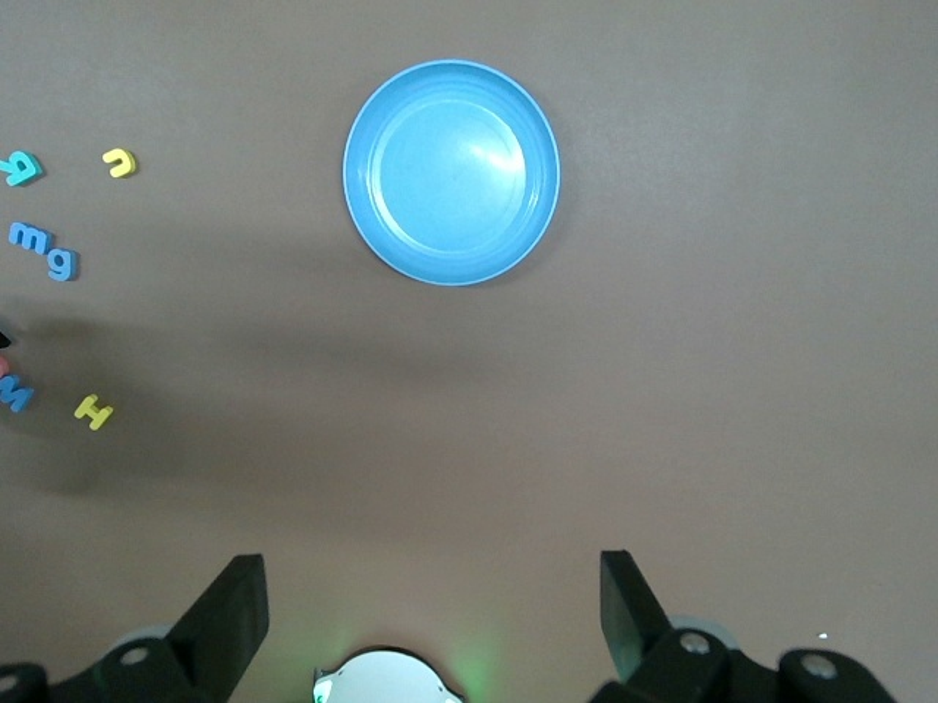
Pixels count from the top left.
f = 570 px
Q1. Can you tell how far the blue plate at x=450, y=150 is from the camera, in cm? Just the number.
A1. 52.4

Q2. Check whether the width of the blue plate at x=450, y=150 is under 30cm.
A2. Yes.

